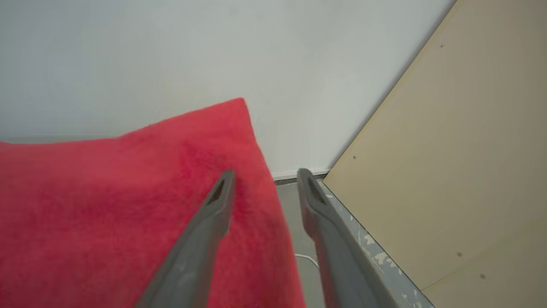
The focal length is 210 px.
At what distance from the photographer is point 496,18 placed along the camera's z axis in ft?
1.348

